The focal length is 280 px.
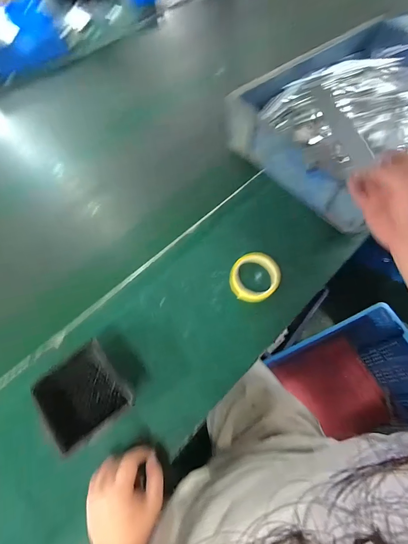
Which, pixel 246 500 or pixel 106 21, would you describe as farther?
pixel 106 21

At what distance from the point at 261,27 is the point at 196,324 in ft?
5.95

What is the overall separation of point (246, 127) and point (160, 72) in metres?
0.76

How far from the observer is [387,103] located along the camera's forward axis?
65.5 centimetres

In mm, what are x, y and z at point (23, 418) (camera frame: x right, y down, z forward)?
(-303, 247, 465)

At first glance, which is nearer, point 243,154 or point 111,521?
point 111,521

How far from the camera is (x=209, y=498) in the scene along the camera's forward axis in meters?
0.45

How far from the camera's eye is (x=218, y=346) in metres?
0.49

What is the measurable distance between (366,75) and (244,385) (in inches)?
32.71

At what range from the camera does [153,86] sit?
49.04 inches

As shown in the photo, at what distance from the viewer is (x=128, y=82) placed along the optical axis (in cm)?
117.3

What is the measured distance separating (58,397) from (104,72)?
121.9 centimetres

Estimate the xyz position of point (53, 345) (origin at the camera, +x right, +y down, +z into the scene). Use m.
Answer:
(-0.274, 0.134, 0.504)

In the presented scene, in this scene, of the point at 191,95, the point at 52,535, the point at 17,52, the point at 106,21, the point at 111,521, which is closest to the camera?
the point at 111,521

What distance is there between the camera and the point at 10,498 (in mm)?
422

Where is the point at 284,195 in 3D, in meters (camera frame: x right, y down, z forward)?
(0.183, -0.175, 0.630)

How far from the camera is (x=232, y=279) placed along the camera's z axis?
554 millimetres

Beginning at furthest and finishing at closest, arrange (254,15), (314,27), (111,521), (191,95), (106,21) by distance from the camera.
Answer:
(314,27) → (254,15) → (191,95) → (106,21) → (111,521)

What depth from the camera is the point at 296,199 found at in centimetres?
62.6

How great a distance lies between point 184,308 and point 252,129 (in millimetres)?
516

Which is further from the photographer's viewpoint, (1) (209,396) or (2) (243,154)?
(2) (243,154)

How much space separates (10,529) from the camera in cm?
40.6

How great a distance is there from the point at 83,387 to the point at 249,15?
1915 mm
